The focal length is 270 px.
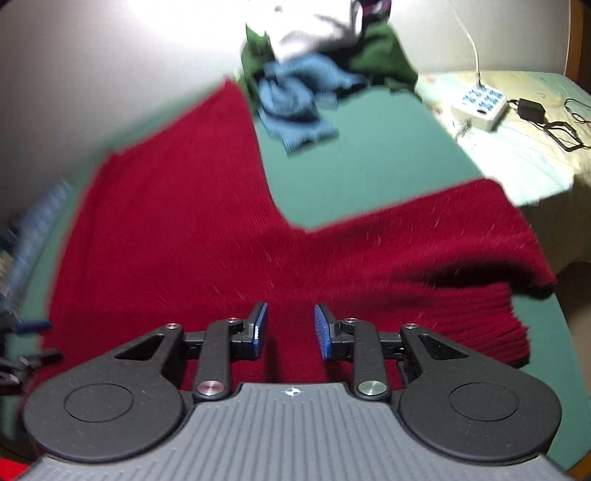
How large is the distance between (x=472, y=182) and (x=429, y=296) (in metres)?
0.127

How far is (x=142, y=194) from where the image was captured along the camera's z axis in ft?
1.155

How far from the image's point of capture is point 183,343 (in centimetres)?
8.5

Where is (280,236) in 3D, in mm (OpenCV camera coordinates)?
(-11, -4, 231)

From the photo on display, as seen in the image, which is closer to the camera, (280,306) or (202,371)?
(202,371)

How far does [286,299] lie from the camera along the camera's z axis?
7.55 inches

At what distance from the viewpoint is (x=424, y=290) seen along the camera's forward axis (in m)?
0.167

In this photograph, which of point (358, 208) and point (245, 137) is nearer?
point (358, 208)

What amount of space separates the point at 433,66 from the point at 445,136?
0.518m

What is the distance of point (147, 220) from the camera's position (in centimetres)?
31.2

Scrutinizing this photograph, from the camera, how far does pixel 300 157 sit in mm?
306

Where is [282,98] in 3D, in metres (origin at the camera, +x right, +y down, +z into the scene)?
(-0.014, -0.200, 0.352)

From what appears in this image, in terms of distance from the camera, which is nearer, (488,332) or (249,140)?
(488,332)

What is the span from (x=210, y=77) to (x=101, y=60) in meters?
0.305

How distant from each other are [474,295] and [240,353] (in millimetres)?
156

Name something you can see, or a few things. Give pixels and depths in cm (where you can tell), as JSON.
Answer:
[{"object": "white power strip", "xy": [480, 103], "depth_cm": 43.2}, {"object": "sweater", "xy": [173, 229], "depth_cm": 28.6}, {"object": "black adapter", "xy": [532, 110]}]

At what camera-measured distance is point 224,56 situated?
21.09 inches

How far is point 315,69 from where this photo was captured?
33.2 centimetres
